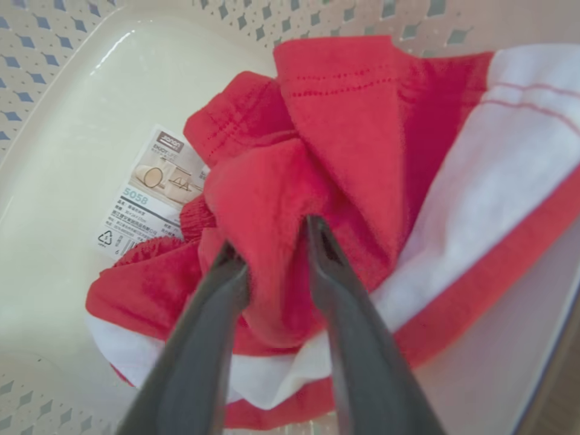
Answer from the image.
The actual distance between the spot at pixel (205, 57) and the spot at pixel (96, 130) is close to 8.1 centimetres.
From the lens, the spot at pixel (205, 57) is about 17.8 centimetres away.
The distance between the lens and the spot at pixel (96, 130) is 16.5 centimetres.
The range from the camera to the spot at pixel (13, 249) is 15.2 centimetres.
